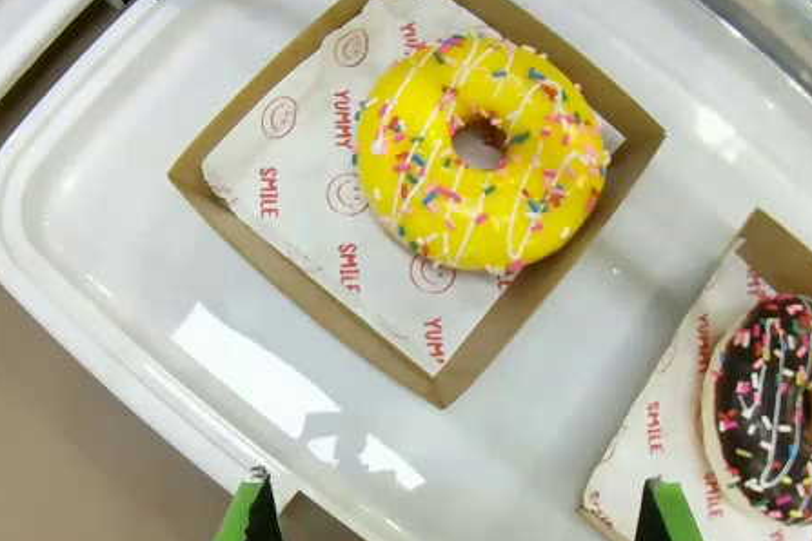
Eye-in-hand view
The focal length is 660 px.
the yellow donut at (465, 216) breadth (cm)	9.1
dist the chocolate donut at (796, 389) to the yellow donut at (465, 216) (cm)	14.2
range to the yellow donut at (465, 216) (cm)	22.6
